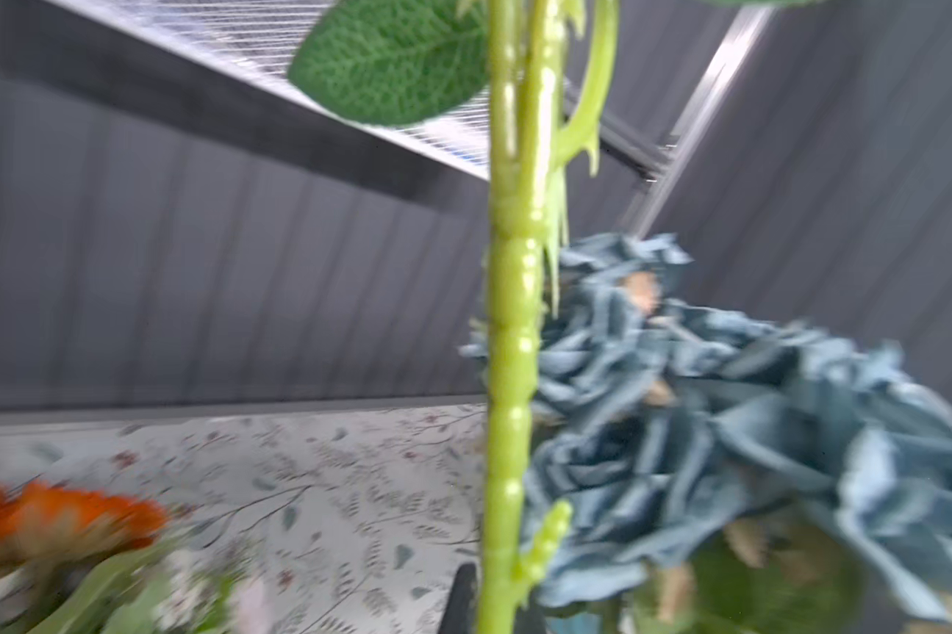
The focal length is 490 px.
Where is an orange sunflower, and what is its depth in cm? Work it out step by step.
Location: (53, 523)
Endpoints: (48, 485), (48, 562)
Apparent size = 562 - 485 = 77 px
Actual size: about 3.9 cm
Distance = focal length * actual size / apparent size = 490 * 3.9 / 77 = 24.8 cm
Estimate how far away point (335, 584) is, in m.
0.446
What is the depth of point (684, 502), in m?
0.161
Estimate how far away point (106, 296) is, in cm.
45.2
